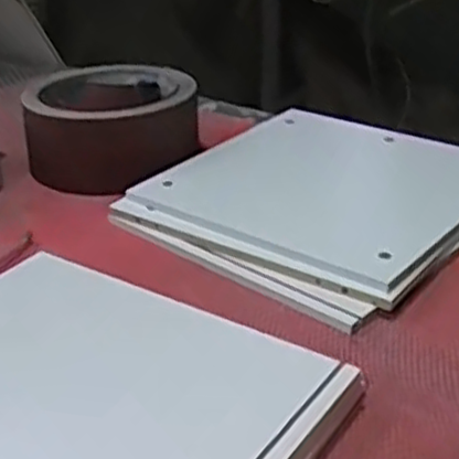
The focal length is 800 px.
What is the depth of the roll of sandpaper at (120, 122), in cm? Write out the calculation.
Opposite edges: (23, 129), (198, 129)
Real span ~ 28.9 cm
Apparent span = 198 - 23 = 175 px
Distance = focal length * real span / apparent span = 800 * 28.9 / 175 = 132.1 cm
